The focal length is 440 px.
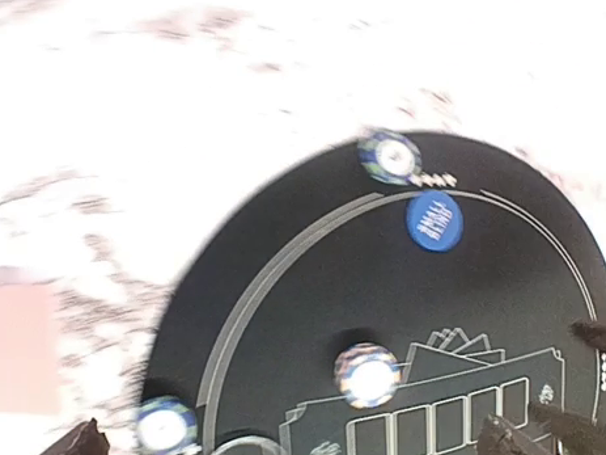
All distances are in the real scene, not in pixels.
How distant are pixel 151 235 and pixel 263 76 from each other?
14.8 cm

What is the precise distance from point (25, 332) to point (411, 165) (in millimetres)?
301

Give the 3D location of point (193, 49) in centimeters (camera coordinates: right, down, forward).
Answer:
(-8.5, -13.9, 31.8)

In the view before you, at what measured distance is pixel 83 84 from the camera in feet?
0.96

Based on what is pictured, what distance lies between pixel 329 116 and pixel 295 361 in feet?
0.61

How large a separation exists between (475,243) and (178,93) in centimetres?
26.7

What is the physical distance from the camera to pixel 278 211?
1.035 ft

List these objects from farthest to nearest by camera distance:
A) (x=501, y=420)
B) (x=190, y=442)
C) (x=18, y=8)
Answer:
(x=501, y=420)
(x=18, y=8)
(x=190, y=442)

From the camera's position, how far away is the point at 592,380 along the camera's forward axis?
0.37 meters

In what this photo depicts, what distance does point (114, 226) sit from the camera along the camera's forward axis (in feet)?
0.94

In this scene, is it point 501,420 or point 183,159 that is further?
point 501,420

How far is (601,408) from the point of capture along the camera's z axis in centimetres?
37.4

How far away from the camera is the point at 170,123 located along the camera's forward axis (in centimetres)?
30.7

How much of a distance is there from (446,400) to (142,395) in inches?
9.27

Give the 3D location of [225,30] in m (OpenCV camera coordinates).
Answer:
(-0.061, -0.157, 0.326)

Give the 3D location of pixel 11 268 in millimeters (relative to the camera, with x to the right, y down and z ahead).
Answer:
(-206, 29, 265)

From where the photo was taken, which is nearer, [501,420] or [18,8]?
[18,8]

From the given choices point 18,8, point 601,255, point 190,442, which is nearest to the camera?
point 190,442

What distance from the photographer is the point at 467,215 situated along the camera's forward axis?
1.163 feet

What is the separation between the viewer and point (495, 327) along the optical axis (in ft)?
1.14

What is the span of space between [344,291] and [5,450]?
0.28m

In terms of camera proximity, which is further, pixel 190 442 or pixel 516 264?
pixel 516 264

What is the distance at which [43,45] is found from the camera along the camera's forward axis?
28.8 centimetres
